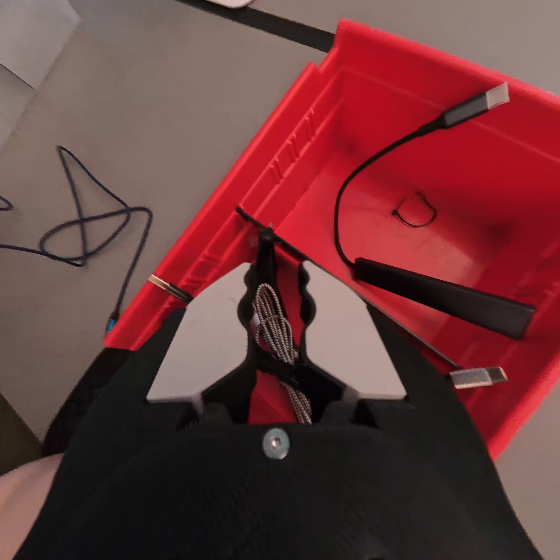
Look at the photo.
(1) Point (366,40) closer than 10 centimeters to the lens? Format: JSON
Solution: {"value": false}
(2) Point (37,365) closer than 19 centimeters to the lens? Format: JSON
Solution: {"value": false}
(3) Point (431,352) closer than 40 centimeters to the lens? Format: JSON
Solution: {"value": true}
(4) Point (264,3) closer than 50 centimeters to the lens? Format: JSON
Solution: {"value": true}
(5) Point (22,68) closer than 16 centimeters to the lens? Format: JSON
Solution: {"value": false}
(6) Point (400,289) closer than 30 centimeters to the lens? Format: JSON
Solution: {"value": true}
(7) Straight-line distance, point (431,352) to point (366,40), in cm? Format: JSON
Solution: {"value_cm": 21.5}
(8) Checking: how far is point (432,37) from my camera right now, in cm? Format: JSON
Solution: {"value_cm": 25.1}
